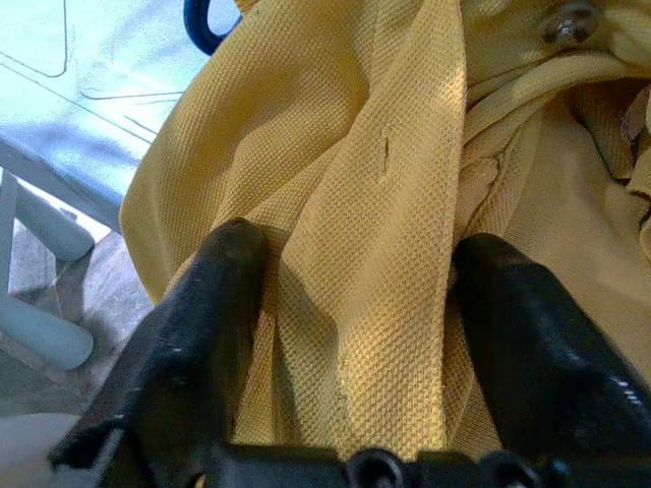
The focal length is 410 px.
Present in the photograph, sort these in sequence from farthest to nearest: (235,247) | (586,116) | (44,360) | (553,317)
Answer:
(44,360) → (586,116) → (235,247) → (553,317)

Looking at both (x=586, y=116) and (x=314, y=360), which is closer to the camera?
(x=314, y=360)

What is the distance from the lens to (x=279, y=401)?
8.6cm

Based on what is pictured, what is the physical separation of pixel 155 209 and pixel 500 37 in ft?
0.307

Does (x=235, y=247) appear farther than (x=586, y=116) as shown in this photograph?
No

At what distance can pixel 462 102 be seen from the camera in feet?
0.261

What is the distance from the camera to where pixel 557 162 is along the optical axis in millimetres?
107

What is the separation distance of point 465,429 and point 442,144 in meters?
0.058

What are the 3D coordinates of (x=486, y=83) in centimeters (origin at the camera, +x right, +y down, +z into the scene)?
(3.7, -3.6, 9.4)

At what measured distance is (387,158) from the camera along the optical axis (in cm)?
8.8

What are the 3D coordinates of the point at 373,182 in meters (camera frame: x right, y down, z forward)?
(0.010, -0.012, 0.088)

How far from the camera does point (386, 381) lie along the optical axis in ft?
0.226

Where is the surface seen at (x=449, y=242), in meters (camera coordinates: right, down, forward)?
(0.023, 0.000, 0.076)

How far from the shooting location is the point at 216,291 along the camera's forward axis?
0.071m

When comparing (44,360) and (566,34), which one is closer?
(566,34)

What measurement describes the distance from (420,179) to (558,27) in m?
0.048

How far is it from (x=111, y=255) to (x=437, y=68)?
983mm

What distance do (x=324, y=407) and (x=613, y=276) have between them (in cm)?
8.4

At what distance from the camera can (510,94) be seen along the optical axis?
93 millimetres

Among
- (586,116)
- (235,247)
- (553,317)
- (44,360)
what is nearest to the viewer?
(553,317)

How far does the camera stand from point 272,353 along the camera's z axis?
0.090 meters

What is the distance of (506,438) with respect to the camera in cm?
7.6
